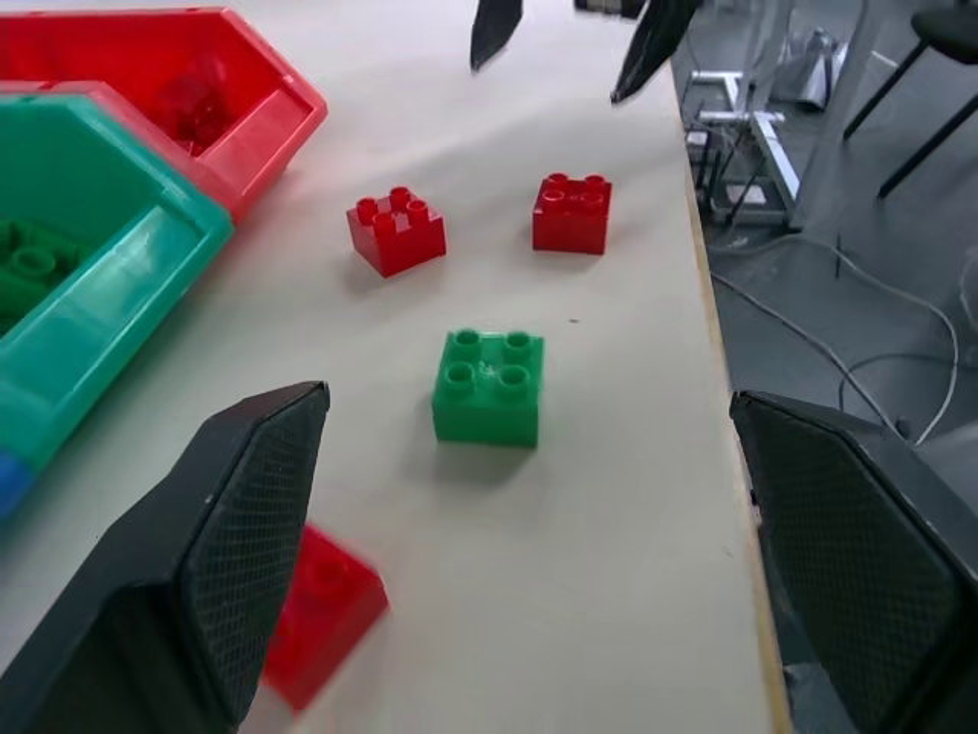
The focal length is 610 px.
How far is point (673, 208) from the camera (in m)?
0.282
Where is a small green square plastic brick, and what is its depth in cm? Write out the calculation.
Location: (491, 373)
Edge pixels: (483, 442), (491, 333)
Size in pixels = sqrt((491 - 483)**2 + (442 - 333)**2) = 109 px
Physical size ~ 3.6 cm
Depth = focal length * physical size / size in pixels = 610 * 3.6 / 109 = 20.1 cm
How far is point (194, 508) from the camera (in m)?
0.062
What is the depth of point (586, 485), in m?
0.175
